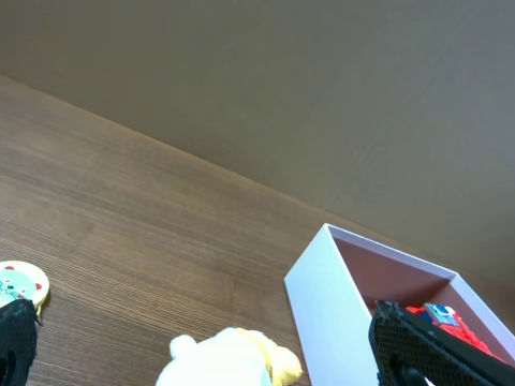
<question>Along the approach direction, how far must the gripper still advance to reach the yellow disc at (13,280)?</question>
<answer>0.138 metres.</answer>
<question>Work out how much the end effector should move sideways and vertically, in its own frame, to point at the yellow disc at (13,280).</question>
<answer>Left: 0.147 metres and down: 0.104 metres.</answer>
